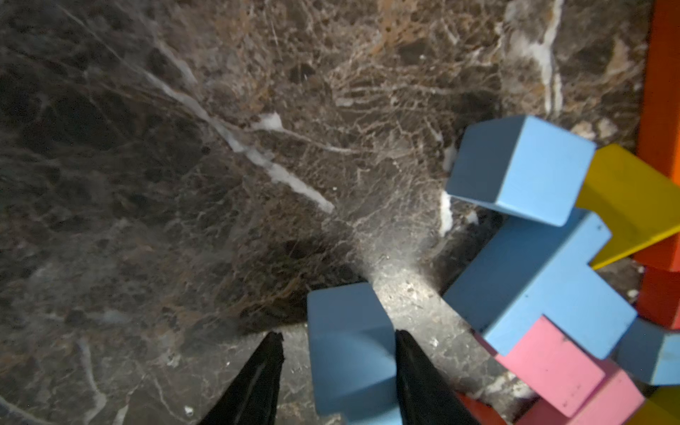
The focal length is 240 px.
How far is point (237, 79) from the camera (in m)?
0.090
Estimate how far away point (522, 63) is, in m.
0.104
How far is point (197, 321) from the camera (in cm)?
10.2
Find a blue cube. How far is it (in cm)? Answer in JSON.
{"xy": [349, 353], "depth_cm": 7.7}
